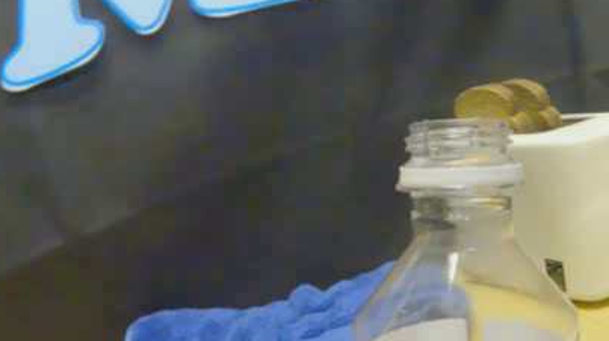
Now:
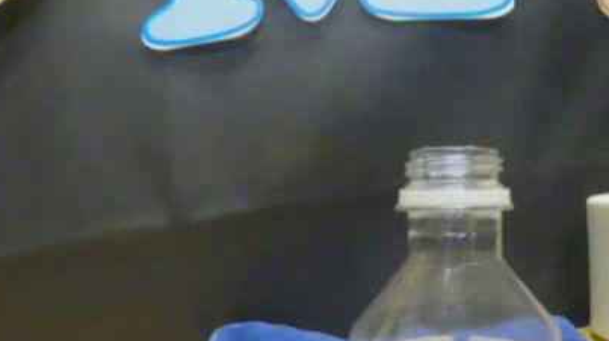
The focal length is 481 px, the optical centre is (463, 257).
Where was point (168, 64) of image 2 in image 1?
[30, 101]
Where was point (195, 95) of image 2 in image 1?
[62, 123]
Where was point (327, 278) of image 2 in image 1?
[204, 256]
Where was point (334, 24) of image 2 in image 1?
[171, 32]
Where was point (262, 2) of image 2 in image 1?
[102, 25]
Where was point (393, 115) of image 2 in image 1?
[241, 103]
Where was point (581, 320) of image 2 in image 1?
hidden
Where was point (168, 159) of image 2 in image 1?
[53, 185]
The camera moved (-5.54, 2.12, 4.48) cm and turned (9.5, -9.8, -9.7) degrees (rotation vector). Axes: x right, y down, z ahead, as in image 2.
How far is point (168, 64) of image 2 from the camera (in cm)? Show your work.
In image 1: (30, 101)
Lens distortion: too large to triangulate
Depth ≈ 34.5 cm
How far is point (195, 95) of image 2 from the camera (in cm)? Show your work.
In image 1: (62, 123)
Lens distortion: too large to triangulate
Depth ≈ 35.8 cm
